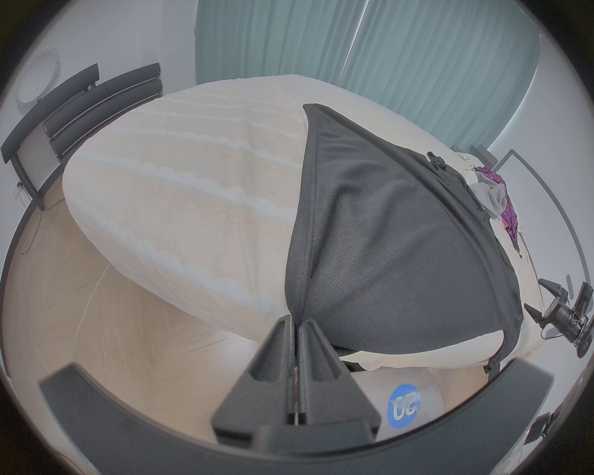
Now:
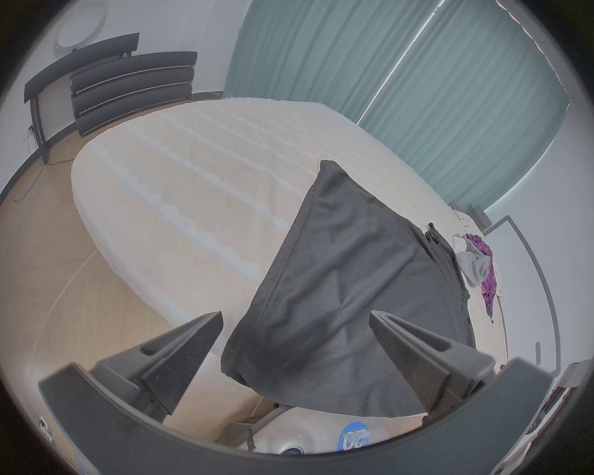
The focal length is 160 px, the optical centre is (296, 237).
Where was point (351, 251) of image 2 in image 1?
[351, 168]
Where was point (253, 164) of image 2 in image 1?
[229, 119]
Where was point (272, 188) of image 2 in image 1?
[251, 130]
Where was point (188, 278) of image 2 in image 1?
[166, 216]
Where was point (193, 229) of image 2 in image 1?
[171, 173]
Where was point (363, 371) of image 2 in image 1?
[403, 296]
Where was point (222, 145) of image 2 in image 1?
[196, 114]
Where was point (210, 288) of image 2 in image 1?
[190, 219]
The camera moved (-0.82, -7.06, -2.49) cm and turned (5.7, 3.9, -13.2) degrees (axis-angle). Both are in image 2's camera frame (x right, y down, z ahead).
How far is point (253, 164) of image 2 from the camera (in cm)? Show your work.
Match in image 1: (229, 119)
Lens distortion: too large to triangulate
Depth by eye: about 25.1 cm
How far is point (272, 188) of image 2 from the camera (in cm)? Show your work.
Match in image 1: (251, 130)
Lens distortion: too large to triangulate
Depth by eye: about 23.5 cm
